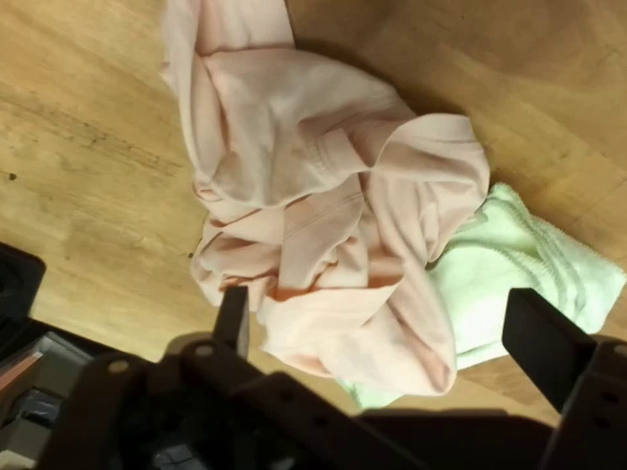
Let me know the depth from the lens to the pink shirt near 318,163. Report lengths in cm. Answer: 26.5 cm
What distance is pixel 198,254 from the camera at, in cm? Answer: 36.0 cm
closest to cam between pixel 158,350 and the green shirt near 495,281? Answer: The green shirt near 495,281
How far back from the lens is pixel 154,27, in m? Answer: 0.270 m
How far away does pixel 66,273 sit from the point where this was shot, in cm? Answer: 38.9 cm
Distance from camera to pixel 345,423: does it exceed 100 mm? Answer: Nope
